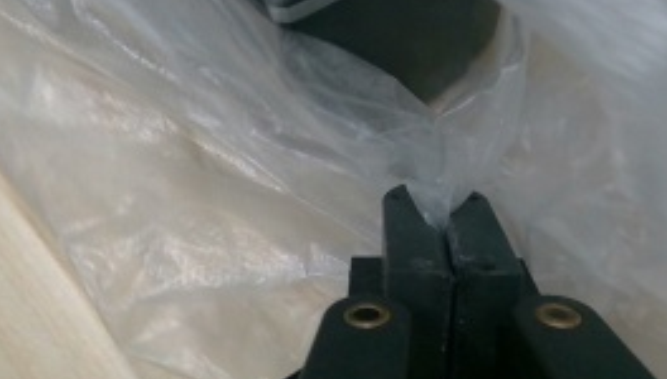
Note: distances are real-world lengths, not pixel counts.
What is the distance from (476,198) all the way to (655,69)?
7.6 cm

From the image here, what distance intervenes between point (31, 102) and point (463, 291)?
0.120 metres

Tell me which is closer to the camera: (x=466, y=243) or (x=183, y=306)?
(x=466, y=243)

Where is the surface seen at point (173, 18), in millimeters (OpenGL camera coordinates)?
(-43, 47, -154)

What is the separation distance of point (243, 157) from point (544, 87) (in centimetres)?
8.1

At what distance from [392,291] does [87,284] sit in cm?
7.4

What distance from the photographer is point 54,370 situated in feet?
0.413

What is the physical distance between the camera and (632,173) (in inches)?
5.19

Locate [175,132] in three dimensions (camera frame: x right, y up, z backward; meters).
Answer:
(-0.039, 0.014, -0.142)

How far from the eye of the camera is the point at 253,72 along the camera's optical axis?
14.4 cm

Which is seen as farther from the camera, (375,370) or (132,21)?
(132,21)

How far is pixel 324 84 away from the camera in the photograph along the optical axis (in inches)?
5.57

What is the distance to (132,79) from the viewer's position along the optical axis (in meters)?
0.149

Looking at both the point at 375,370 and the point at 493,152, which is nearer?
the point at 375,370

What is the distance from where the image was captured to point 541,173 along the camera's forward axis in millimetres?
131

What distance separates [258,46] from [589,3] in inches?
3.56

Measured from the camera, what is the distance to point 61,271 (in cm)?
13.1

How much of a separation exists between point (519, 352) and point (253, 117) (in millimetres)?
92

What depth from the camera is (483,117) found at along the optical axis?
0.135 meters

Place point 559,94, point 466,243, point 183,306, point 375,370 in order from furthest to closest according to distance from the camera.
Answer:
point 559,94 > point 183,306 > point 466,243 > point 375,370

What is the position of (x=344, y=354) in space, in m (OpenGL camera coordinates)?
(0.002, -0.020, -0.066)

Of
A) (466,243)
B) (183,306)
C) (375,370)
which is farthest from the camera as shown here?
(183,306)

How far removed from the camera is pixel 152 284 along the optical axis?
0.122 metres
